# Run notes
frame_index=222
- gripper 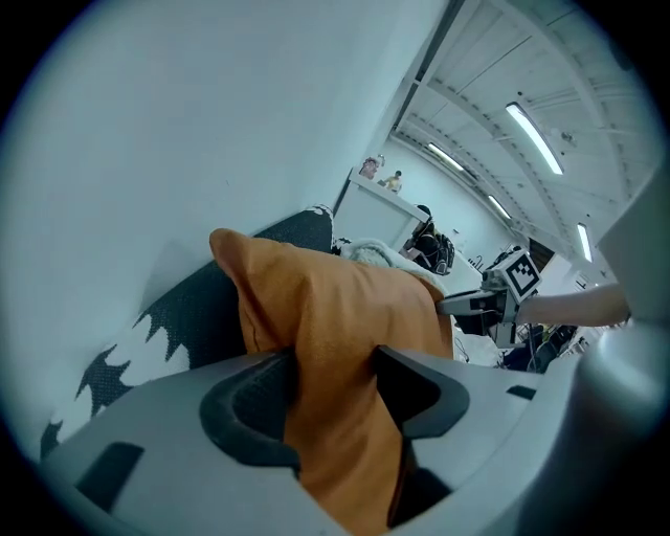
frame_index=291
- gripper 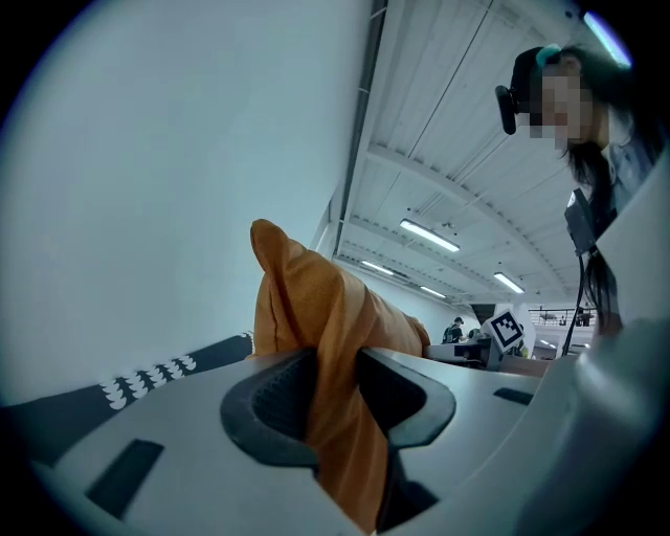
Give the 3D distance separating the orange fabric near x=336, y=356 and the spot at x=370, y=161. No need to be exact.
2.5 m
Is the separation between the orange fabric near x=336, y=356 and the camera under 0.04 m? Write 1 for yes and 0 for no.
0
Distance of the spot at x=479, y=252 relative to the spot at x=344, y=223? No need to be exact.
3.0 m
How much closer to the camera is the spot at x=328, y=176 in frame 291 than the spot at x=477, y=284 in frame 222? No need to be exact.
0.9 m
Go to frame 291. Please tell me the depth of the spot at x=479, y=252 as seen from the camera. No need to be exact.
2.6 m
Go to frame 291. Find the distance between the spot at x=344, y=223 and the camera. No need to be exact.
3.5 m
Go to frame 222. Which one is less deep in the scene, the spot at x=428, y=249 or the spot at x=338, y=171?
The spot at x=338, y=171
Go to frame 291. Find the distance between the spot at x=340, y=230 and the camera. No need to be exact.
4.2 m
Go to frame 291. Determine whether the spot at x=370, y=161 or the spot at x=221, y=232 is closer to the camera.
The spot at x=221, y=232
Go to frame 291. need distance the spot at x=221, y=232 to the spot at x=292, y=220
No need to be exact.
0.6 m
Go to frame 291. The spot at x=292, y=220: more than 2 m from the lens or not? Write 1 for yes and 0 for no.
0
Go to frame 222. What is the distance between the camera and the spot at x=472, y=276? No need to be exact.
2.2 m
